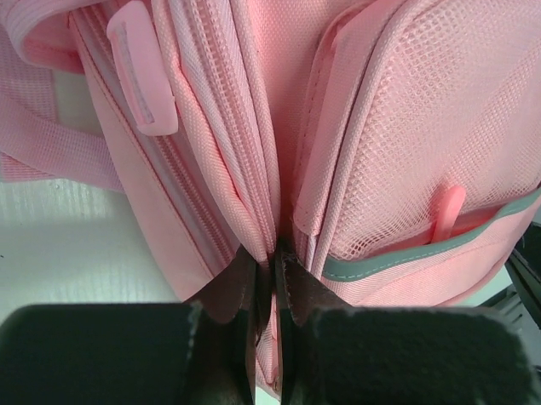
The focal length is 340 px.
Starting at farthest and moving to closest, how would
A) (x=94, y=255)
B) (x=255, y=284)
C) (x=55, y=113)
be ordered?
(x=94, y=255) > (x=55, y=113) > (x=255, y=284)

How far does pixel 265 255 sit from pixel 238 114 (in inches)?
1.91

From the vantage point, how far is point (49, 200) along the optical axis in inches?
6.39

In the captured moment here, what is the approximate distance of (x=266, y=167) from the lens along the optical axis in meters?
0.113

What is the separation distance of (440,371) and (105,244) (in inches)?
7.24

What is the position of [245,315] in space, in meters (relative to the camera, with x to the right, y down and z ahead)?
(-0.005, 0.023, 0.066)

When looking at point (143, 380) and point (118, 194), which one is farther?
point (118, 194)

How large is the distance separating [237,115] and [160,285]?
13.7 cm

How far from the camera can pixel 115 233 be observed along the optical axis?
18.2 centimetres

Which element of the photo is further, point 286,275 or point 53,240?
point 53,240

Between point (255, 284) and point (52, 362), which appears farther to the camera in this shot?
point (255, 284)

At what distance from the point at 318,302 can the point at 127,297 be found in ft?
0.489

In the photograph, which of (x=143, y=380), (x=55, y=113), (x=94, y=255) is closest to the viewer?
(x=143, y=380)

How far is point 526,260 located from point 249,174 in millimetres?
237

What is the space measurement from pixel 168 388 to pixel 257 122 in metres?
0.089

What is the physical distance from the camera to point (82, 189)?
17.0cm

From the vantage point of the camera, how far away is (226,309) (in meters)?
0.071

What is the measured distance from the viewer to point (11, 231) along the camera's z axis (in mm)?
154

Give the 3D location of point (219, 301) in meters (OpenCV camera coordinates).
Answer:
(-0.012, 0.024, 0.077)

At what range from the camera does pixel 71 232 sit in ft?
0.554

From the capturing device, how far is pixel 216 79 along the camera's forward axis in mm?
99

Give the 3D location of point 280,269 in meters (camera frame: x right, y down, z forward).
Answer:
(0.003, 0.021, 0.103)

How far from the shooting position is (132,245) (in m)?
0.188
